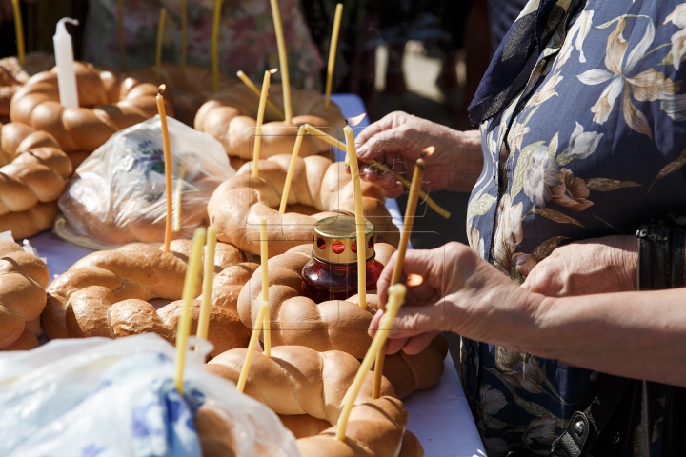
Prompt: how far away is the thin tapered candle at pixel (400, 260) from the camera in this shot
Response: 29.7 inches.

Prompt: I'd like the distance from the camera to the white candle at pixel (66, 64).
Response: 50.8 inches.

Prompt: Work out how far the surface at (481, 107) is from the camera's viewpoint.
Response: 39.9 inches.

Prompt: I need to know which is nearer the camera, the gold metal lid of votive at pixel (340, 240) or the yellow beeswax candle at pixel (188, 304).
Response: The yellow beeswax candle.

